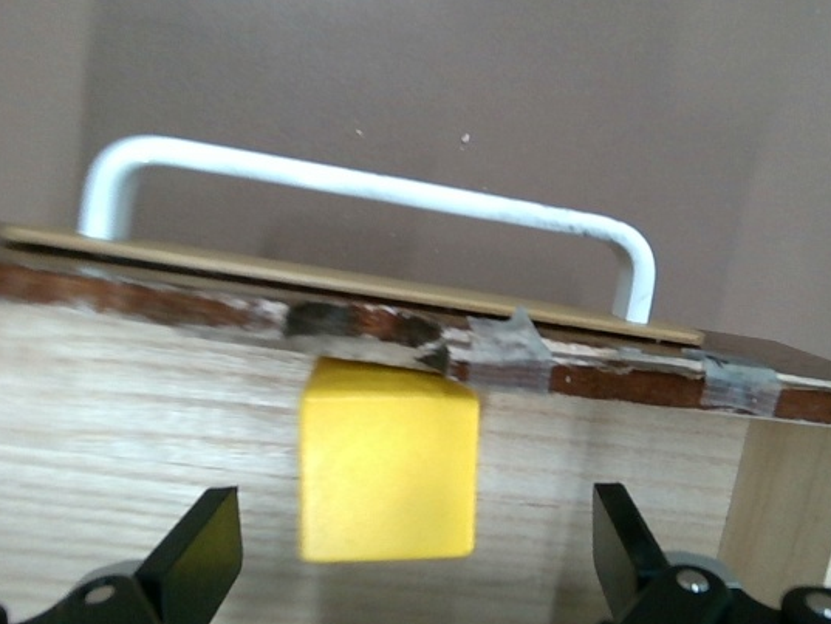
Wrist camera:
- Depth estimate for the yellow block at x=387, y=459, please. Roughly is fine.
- About 6 in
